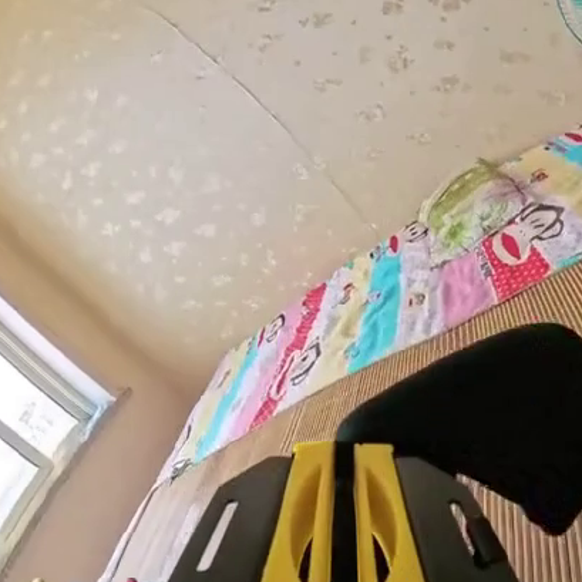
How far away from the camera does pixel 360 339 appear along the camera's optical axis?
941mm

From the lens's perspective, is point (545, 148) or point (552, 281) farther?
point (545, 148)

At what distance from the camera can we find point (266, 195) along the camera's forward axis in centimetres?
158.8

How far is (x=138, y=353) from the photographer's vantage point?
2144 mm

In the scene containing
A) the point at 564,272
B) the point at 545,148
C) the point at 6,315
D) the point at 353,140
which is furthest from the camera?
the point at 6,315

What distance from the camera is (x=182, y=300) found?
193.1 centimetres

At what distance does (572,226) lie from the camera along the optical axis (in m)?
0.659

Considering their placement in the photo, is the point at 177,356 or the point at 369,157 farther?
the point at 177,356

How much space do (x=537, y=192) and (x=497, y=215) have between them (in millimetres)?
127

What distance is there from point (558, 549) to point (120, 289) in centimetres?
210.3

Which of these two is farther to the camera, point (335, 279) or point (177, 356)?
point (177, 356)

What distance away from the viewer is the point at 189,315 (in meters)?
1.962

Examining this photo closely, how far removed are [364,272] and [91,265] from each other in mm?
1408

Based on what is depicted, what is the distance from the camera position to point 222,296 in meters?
1.856

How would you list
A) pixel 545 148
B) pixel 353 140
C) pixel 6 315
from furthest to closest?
pixel 6 315 > pixel 353 140 > pixel 545 148

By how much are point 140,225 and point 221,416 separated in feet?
3.239

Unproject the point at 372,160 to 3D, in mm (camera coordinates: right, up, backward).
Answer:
(266, 470, -1409)

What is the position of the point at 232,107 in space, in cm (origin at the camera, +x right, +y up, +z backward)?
(-21.6, 68.4, -146.6)

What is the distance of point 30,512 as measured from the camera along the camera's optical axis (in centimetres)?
134.6

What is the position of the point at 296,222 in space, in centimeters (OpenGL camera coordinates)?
(1.9, 26.6, -159.9)

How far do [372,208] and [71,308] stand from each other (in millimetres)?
1612

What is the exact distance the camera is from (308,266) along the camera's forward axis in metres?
1.670

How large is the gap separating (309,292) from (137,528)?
112.3cm
